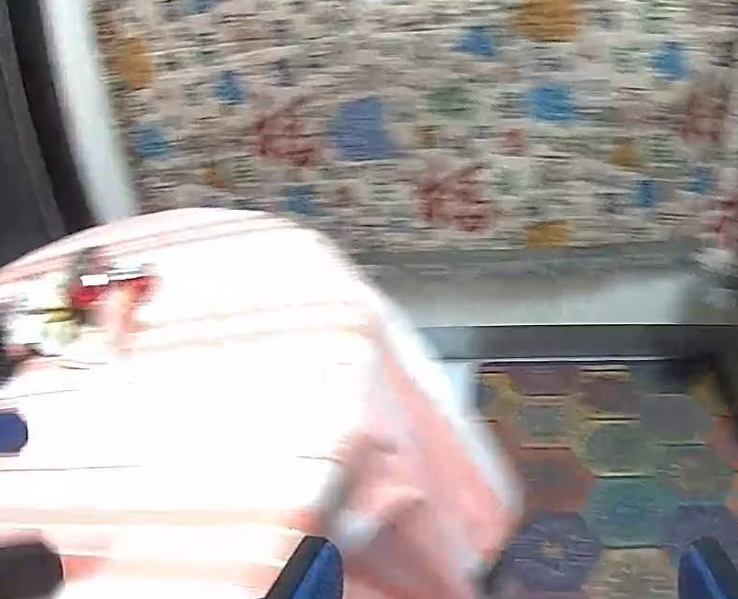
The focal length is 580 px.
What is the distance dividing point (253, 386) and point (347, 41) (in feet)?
1.953

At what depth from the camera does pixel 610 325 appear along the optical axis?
1.009 metres

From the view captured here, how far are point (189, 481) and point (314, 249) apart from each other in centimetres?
26.9

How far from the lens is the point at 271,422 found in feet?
1.216

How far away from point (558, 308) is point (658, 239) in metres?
0.227

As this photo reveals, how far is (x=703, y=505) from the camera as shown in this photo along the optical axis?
75.1cm

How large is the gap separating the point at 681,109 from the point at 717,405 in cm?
54.4

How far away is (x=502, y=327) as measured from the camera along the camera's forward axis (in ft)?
3.501

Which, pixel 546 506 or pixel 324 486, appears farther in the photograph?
pixel 546 506

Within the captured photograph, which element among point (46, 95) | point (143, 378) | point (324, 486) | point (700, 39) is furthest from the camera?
point (46, 95)

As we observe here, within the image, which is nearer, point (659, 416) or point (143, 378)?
point (143, 378)

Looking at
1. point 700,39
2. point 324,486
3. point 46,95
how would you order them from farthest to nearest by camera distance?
point 46,95, point 700,39, point 324,486

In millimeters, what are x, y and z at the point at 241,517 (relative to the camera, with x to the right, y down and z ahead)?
(-77, 120, 313)

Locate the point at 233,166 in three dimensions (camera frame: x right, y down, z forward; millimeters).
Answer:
(-233, -224, 955)

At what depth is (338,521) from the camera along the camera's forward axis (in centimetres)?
33.7

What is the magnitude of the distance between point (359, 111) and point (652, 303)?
1.985ft

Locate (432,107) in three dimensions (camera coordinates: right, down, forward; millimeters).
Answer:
(83, -287, 837)

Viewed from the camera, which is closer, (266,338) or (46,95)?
(266,338)

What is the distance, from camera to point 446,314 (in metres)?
1.079

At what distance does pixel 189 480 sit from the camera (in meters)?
0.339

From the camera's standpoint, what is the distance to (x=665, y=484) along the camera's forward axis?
803 millimetres

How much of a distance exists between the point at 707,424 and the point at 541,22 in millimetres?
726

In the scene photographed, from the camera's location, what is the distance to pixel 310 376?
1.319 feet
